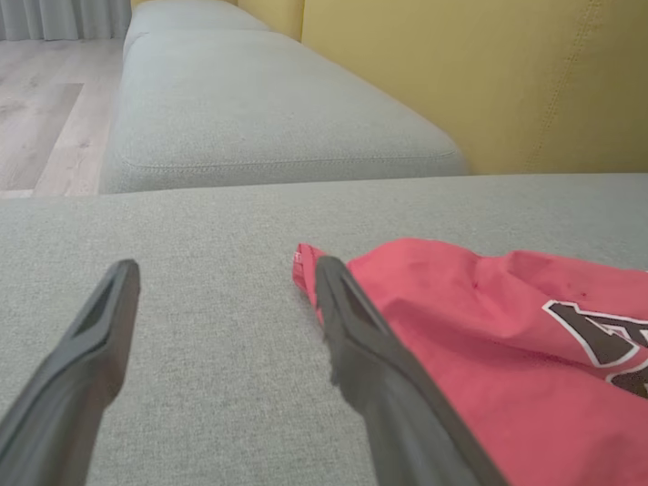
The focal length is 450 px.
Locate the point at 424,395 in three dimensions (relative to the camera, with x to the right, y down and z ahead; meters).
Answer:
(0.015, 0.023, 0.073)

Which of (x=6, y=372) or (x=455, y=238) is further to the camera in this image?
(x=455, y=238)

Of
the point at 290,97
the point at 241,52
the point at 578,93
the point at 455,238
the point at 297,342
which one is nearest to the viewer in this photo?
the point at 297,342

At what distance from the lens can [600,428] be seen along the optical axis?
0.23 meters

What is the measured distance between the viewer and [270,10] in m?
1.86

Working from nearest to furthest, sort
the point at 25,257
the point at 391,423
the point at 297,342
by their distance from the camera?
the point at 391,423, the point at 297,342, the point at 25,257

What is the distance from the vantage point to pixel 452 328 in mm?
262

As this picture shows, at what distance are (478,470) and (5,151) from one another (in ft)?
5.50

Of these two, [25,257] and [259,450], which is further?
[25,257]

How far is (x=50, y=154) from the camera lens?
1330mm

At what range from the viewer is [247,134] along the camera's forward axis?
0.64 metres

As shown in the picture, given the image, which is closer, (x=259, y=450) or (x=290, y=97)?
(x=259, y=450)

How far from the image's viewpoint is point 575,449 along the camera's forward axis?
0.23 metres

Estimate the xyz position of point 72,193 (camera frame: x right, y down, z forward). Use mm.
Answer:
(-700, -140, 1132)

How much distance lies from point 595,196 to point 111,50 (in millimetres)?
3178

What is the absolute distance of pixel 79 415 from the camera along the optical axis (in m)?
0.06

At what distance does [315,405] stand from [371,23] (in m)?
1.06

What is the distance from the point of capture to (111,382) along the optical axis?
0.08 meters

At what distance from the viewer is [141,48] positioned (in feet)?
3.80

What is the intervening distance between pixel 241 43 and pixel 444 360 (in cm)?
116.9

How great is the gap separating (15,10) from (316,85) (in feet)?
11.00

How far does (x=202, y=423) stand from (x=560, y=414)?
17.4cm

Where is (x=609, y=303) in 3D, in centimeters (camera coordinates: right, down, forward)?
(16.6, 3.6, 30.1)
